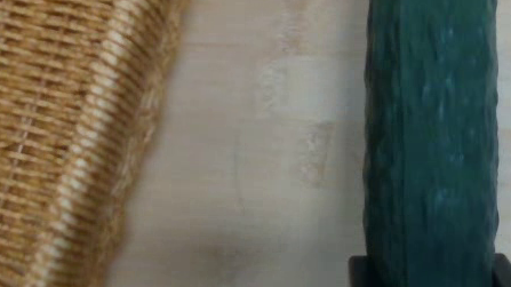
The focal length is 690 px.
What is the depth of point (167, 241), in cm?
24.7
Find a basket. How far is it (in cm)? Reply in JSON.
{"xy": [64, 26], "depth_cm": 26.4}
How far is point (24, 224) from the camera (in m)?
0.255
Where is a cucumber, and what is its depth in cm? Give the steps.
Position in the image: (430, 167)
Opposite edges: (364, 170), (496, 170)
Apparent size = 496 - 364 = 132 px
Physical size ≈ 3.4 cm
Distance from the camera = focal length * physical size / apparent size = 690 * 3.4 / 132 = 17.8 cm
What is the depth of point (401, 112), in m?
0.172
